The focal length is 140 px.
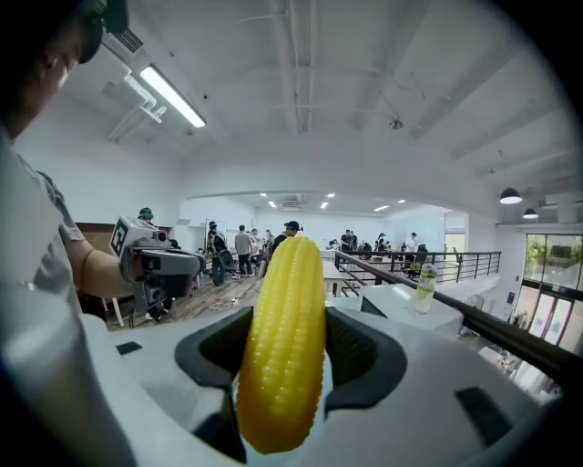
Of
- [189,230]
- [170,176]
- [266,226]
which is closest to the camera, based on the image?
[170,176]

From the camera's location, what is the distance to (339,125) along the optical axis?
2.298 meters

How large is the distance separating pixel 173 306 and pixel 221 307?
2.878ft

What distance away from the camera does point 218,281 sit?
3.078m

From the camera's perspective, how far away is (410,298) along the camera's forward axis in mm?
495

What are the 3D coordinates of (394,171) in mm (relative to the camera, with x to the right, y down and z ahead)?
(2161, -1406, 2351)

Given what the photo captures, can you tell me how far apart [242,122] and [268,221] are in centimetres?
364.2

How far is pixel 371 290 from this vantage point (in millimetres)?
640

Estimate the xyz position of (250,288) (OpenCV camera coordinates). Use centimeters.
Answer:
(-97.8, 118.2, 307.1)

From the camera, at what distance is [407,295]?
0.536 m

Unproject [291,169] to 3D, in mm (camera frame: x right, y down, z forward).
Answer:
(-10, -1324, 2467)

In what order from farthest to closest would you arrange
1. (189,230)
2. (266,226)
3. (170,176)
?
1. (266,226)
2. (189,230)
3. (170,176)

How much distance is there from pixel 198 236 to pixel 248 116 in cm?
321.2

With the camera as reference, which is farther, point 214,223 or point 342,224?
point 342,224

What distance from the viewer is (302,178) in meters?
2.473

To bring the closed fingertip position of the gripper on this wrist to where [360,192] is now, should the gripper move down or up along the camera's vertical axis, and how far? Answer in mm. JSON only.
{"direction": "up", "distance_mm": 954}

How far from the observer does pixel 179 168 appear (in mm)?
2475

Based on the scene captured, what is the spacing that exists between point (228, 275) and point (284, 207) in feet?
10.529

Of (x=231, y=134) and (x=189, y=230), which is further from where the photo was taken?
(x=189, y=230)

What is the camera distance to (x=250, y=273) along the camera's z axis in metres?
4.113

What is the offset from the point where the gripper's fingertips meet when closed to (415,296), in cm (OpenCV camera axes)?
(60.1, 22.8, 39.6)

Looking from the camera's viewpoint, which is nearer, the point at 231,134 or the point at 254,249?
the point at 231,134

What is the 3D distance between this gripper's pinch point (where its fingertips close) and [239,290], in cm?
323.9

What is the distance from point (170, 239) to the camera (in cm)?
257.2

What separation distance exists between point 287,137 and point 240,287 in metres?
3.467

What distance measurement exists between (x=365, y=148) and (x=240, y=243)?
3866 mm

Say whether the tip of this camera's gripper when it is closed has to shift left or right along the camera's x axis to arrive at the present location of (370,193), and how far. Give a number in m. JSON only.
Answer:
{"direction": "right", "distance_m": 1.573}
